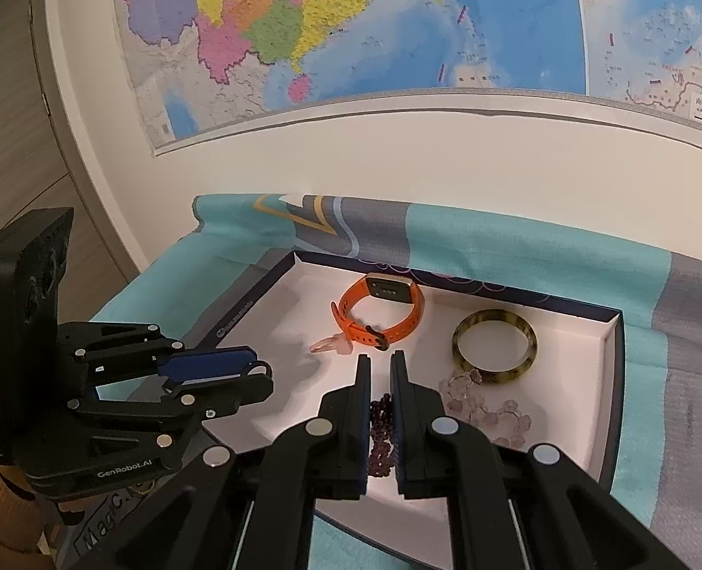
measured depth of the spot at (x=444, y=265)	311 millimetres
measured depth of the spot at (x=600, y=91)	152 millimetres
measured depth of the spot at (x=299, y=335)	274 millimetres
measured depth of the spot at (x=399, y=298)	269 millimetres
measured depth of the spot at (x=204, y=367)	175 millimetres
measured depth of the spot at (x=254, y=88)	338 millimetres
